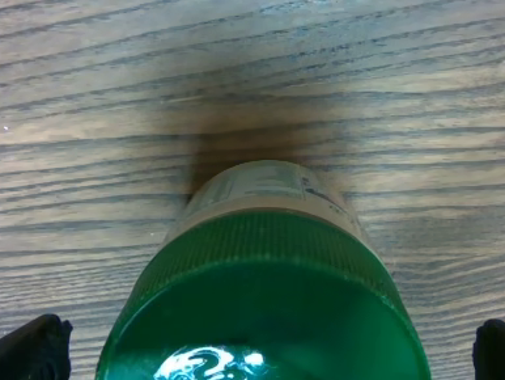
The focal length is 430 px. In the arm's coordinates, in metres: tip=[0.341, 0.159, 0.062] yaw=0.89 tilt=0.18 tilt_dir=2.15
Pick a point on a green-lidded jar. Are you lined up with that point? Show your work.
Green-lidded jar: pixel (264, 334)
Going straight down, the gripper lands at: (281, 339)
Error right in the picture ≈ -0.004 m
Error up in the picture ≈ 0.011 m
Picture right, in the arm's axes = (cos(yaw), sin(yaw)) = (cos(0.89), sin(0.89)) = (0.629, 0.777)
Picture up, in the arm's axes = (-sin(yaw), cos(yaw)) = (-0.777, 0.629)
Move = error right * picture right + error up * picture up = -0.004 * (0.629, 0.777) + 0.011 * (-0.777, 0.629) = (-0.011, 0.004) m
New position = tip + move = (0.341, 0.159) + (-0.011, 0.004) = (0.330, 0.163) m
Distance to move = sqrt((-0.011)^2 + 0.004^2) = 0.012 m
Lined up (within 0.02 m)? 0.012 < 0.02, so yes
